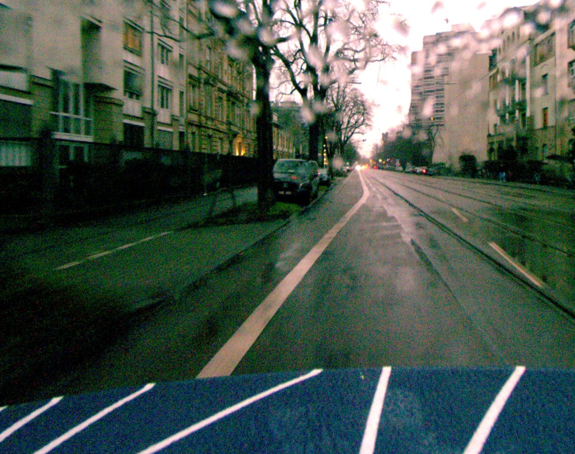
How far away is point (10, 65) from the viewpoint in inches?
197

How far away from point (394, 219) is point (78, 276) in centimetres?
766

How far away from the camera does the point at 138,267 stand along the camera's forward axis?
24.6 ft

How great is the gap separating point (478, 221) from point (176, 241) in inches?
299

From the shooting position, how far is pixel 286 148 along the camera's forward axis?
70255 millimetres

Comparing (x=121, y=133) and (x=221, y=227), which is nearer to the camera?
(x=221, y=227)

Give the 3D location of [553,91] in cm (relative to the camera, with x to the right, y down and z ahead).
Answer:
(2543, -1281, 3201)

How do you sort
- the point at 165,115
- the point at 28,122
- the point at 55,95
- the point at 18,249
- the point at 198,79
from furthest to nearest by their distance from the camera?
1. the point at 198,79
2. the point at 165,115
3. the point at 55,95
4. the point at 28,122
5. the point at 18,249

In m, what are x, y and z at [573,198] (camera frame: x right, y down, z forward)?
(13.77, -1.17, 16.44)

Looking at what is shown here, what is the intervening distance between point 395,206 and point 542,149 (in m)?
30.2

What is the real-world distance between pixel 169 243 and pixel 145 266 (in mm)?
1893

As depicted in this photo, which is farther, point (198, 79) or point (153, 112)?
point (198, 79)

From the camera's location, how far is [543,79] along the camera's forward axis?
33904 millimetres

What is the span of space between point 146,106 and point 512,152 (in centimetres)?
3080

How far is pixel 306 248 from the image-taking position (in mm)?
8445

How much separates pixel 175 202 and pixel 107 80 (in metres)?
9.75

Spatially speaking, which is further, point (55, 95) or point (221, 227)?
point (55, 95)

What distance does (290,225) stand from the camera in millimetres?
11752

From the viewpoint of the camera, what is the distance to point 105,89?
22.6 m

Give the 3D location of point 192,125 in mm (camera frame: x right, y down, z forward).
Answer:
(-6968, -8010, 32630)

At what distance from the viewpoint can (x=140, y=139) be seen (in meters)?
26.1

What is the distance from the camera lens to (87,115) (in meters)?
23.3

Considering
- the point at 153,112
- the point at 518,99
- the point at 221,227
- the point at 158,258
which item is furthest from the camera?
the point at 518,99
